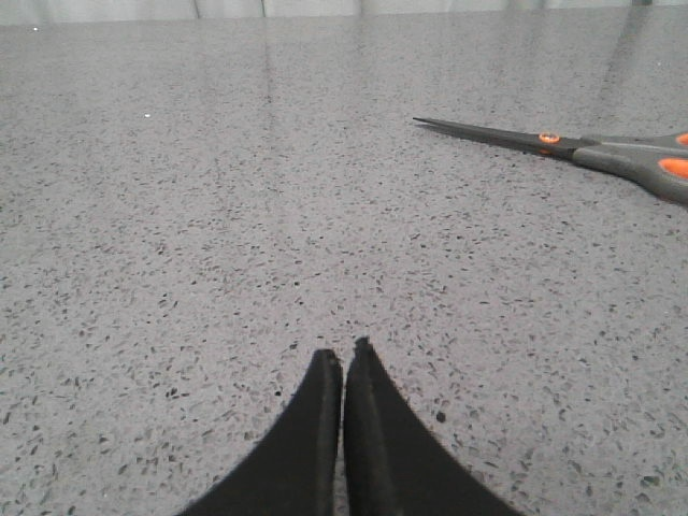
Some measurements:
**Question:** How much more distant from the viewpoint is the spot at column 57, row 321 than the spot at column 261, row 455 in cm?
**Answer:** Estimated 12.2 cm.

**Question:** How much more distant from the viewpoint is the spot at column 642, row 266 than the spot at column 69, row 469 in cm?
**Answer:** Estimated 6.5 cm.

**Question:** How much more distant from the viewpoint is the spot at column 286, row 17 than the spot at column 555, row 332 in cm?
**Answer:** Estimated 39.4 cm.

**Question:** How far back from the lens is the spot at column 11, row 261 in cm?
**Answer:** I'd say 22.7 cm.

**Question:** Next, the distance between the spot at column 57, row 321 and the spot at column 11, row 261. [cm]
**Answer:** Somewhere around 5.2 cm.

**Question:** How far is the spot at column 642, row 266 to the spot at column 555, row 332 in cm?
**Answer:** Best guess: 5.8 cm.

